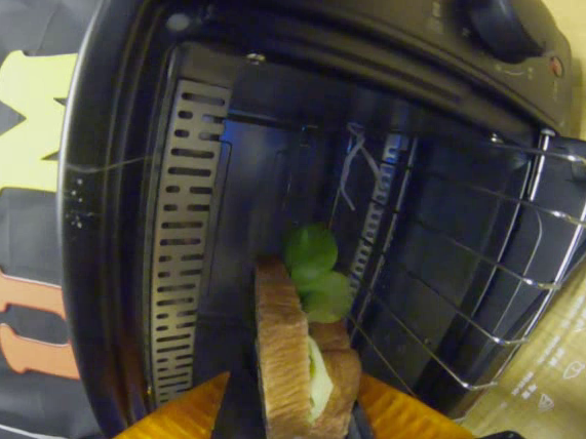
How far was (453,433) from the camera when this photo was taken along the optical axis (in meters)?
0.07

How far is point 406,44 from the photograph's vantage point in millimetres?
84

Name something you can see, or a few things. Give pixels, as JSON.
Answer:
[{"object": "lettuce", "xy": [316, 273]}, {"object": "sandwich", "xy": [301, 382]}, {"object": "open toaster oven", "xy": [193, 207]}, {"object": "wire rack", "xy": [491, 279]}]

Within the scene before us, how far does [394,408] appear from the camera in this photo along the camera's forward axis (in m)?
0.09

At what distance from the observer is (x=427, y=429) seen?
74 mm

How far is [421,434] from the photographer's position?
0.236 feet

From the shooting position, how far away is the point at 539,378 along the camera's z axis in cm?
11.1

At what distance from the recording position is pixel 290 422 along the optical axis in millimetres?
91

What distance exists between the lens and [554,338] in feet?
0.37
